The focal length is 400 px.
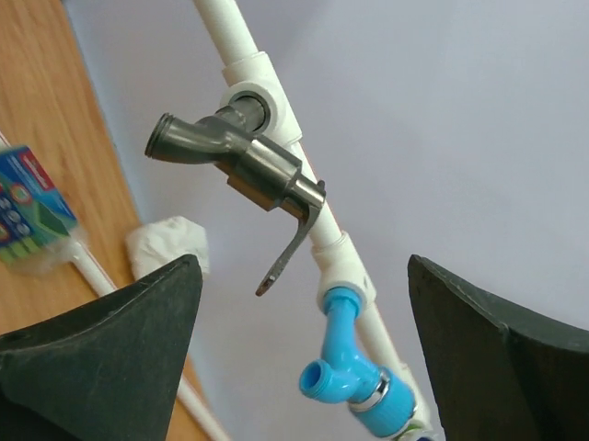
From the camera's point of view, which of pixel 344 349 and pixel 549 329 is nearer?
pixel 549 329

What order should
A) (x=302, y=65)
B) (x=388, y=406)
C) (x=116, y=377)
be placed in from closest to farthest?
(x=116, y=377) → (x=388, y=406) → (x=302, y=65)

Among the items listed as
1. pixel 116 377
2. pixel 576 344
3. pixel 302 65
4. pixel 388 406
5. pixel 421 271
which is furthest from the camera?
pixel 302 65

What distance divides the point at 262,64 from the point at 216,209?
1.643 feet

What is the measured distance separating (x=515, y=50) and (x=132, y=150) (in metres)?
0.707

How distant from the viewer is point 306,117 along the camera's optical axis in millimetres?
704

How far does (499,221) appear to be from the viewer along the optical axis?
64.0 centimetres

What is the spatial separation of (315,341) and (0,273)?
47.7 cm

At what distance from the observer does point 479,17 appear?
2.084 feet

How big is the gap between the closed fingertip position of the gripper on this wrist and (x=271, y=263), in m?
0.579

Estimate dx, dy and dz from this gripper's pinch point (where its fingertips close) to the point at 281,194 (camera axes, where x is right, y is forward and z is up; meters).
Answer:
(-0.005, 0.030, 0.029)

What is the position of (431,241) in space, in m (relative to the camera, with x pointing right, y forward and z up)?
(0.233, 0.665, -0.035)

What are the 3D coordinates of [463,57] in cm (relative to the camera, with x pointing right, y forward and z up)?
(28.2, 64.3, 27.3)

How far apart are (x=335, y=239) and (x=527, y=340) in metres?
0.237

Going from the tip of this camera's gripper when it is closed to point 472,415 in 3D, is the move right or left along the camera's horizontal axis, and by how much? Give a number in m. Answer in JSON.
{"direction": "right", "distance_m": 0.044}

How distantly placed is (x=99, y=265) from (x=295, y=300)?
326 mm

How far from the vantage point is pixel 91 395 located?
0.077 m

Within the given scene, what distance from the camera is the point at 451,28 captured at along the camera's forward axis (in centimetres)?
64.6

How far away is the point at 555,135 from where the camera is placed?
2.021 ft

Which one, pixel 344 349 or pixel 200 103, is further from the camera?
pixel 200 103

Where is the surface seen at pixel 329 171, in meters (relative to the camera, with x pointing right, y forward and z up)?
(0.062, 0.698, 0.087)

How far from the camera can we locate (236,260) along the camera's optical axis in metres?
0.738

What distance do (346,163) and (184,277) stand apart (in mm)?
587

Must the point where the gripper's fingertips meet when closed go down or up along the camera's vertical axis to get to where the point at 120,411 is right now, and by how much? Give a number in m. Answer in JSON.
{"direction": "down", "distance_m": 0.025}

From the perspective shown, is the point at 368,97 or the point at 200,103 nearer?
the point at 368,97

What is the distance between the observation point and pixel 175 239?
642 mm

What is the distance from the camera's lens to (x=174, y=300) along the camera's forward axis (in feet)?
0.399
